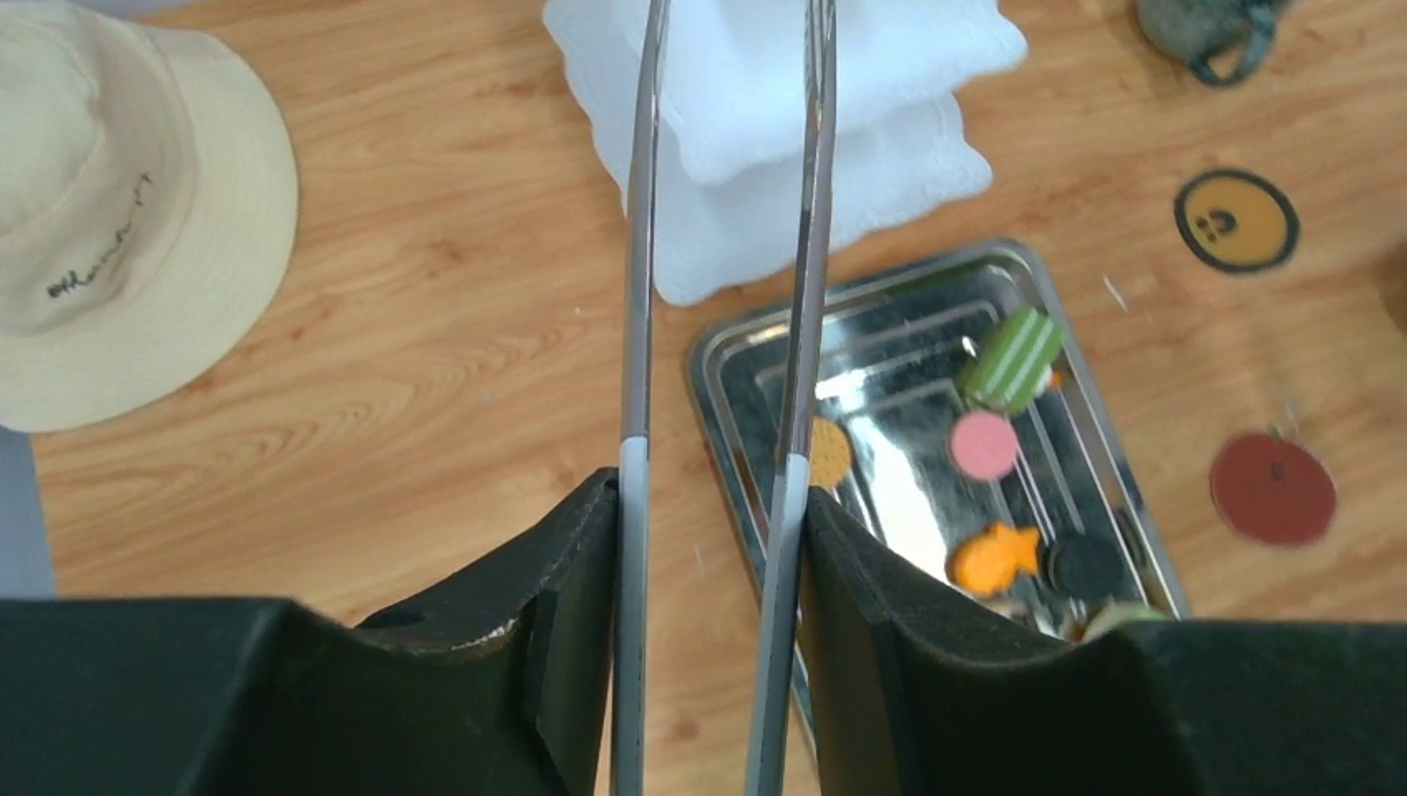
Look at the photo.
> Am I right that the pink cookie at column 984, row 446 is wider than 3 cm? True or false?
true
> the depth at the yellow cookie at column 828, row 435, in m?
0.470 m, roughly.
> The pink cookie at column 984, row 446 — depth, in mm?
Somewhere near 474 mm.
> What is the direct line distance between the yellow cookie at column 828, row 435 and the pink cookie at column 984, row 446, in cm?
Around 10.5 cm.
